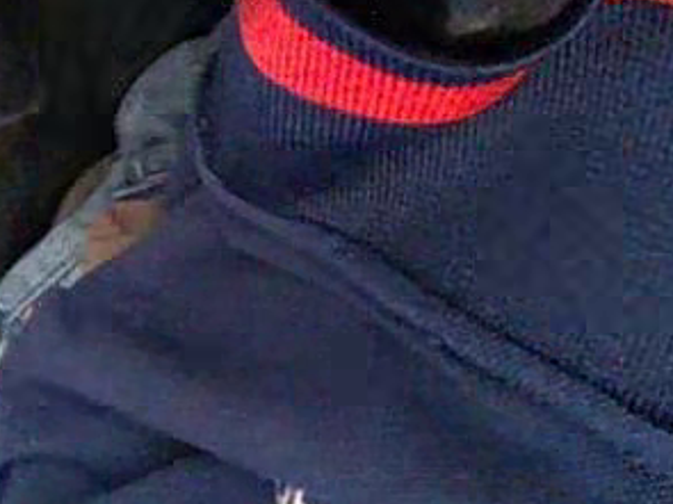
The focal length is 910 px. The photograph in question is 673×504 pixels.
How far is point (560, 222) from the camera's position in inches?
3.90

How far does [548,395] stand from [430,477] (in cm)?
2.0

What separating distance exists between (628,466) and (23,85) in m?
0.071

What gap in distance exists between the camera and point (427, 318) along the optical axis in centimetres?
10.5

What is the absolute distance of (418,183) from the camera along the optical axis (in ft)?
0.346

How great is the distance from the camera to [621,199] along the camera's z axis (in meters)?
0.097

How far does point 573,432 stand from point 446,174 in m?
0.030

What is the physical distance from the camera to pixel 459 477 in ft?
0.357

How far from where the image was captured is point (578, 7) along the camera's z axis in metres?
0.081

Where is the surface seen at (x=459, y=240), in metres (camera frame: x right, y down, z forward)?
(0.013, -0.002, 0.105)

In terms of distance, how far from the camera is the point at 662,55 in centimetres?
9.4

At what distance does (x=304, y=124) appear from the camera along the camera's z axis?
0.105 m

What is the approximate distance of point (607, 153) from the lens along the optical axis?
0.097m

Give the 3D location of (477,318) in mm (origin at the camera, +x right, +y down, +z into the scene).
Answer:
(15, 7, 105)

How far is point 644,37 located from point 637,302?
0.086ft

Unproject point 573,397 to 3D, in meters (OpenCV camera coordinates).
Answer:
(0.023, 0.014, 0.098)
